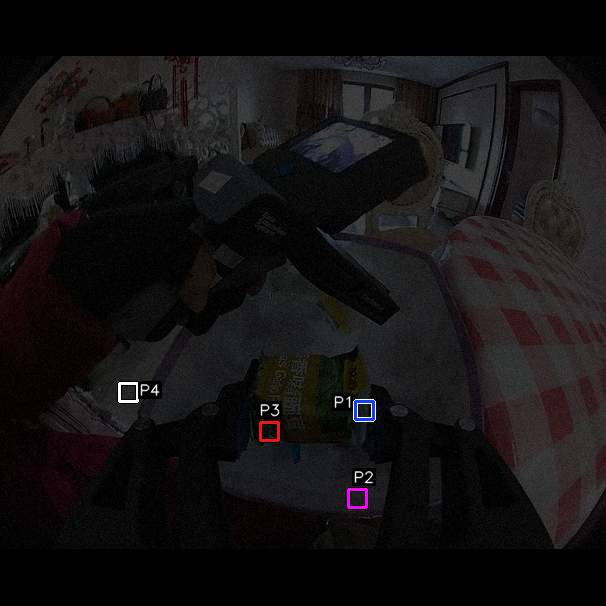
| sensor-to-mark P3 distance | 86 millimeters. |
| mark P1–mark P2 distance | 176 millimeters. |
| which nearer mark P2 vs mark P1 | Mark P1. |
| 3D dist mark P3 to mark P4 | 1371 millimeters. |
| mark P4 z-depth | 965 millimeters. |
